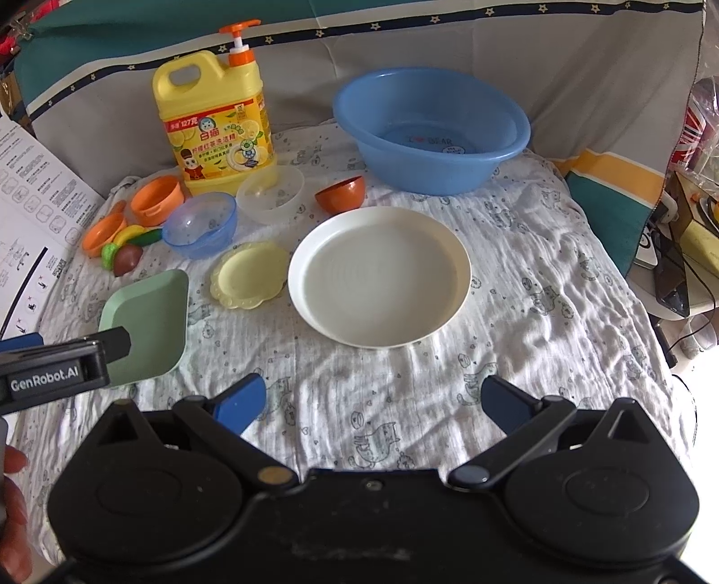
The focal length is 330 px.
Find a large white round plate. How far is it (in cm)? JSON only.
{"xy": [380, 275], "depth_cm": 35.6}
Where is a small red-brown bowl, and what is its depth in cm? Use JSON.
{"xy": [339, 192], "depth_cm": 38.1}
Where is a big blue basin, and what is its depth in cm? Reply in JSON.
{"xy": [431, 130], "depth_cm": 51.9}
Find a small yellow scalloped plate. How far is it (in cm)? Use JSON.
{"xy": [250, 275], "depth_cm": 36.3}
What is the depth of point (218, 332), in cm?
32.1
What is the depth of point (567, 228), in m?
0.40
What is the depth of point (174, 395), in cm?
27.6
